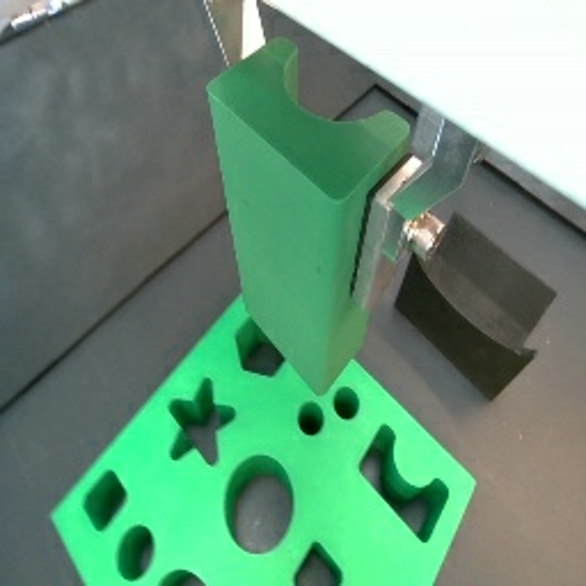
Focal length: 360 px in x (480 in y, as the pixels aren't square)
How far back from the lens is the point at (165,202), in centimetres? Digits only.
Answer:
41.2
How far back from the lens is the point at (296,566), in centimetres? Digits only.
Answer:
25.1
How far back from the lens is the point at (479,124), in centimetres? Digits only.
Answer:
6.8
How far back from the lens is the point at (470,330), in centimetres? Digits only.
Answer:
32.9
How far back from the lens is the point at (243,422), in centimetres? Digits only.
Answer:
29.5
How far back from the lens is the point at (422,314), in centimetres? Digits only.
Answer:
37.0
